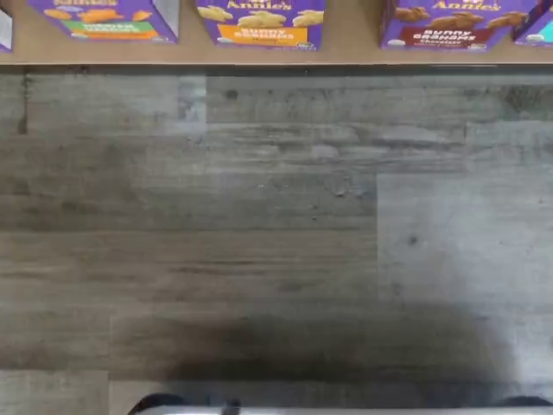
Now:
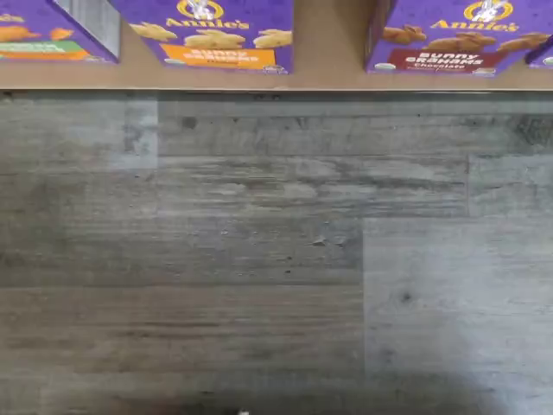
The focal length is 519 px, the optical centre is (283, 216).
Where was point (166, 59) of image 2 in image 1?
[219, 38]
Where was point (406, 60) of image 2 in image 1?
[413, 36]
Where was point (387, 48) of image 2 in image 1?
[398, 26]
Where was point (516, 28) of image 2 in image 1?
[498, 7]
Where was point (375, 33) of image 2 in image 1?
[388, 13]
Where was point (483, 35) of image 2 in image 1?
[473, 13]
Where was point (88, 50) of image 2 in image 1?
[158, 31]
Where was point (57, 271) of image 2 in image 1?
[123, 218]
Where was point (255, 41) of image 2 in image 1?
[294, 20]
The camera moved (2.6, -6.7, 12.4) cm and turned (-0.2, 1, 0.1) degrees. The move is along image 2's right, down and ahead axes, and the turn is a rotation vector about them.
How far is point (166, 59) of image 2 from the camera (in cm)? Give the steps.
Same point in image 1: (219, 38)
Lens distortion: small
With the camera's turn undone = (219, 38) rotated by (0.2, -1, -0.1) degrees = (209, 36)
Shift in x = 209 - 166 = 43 px
Pixels from centre = 209 - 283 = -74 px
Depth = (focal length × move right - pixels from centre × move ahead) / shift = (519 × 2.6 - (-74) × 12.4) / 43 = (1349.4 - (-917.6)) / 43 = 2267 / 43 = 52.7 cm
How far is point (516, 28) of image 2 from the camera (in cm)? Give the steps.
Same point in image 1: (498, 7)
Lens distortion: small
With the camera's turn undone = (498, 7) rotated by (0.2, -1, -0.1) degrees = (487, 6)
Shift in x = 487 - 516 = -29 px
Pixels from centre = 487 - 283 = 204 px
Depth = (focal length × move right - pixels from centre × move ahead) / shift = (519 × 2.6 - 204 × 12.4) / (-29) = (1349.4 - 2529.6) / (-29) = -1180.2 / (-29) = 40.7 cm
